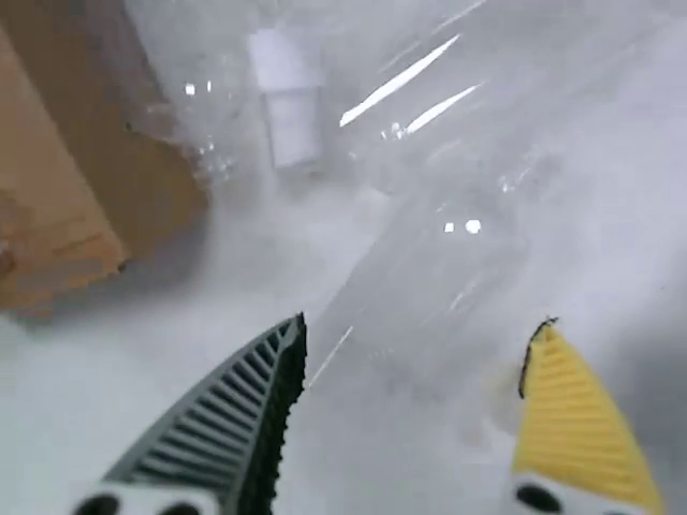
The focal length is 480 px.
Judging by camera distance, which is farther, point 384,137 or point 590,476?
point 384,137

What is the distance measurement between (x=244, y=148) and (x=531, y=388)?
0.135 m

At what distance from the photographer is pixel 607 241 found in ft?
0.552

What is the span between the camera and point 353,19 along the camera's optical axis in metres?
0.159

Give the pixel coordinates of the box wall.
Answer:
(63, 194)

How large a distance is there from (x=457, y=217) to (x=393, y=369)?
0.253 ft

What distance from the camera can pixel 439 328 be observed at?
20.1 cm

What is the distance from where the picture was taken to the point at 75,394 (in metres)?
0.282

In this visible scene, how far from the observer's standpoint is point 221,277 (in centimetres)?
21.7

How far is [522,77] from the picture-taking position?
0.510 feet

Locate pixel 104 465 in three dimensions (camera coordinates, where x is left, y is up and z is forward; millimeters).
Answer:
(153, -130, 308)

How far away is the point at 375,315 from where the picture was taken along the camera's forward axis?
0.206m

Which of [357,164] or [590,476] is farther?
[357,164]

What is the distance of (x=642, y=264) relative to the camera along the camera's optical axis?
0.168 metres

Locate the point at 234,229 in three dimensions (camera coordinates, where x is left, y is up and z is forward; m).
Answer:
(0.047, 0.013, 0.204)

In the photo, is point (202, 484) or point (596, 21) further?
point (596, 21)

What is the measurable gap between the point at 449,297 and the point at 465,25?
98mm

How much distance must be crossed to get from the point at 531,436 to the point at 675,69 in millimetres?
121
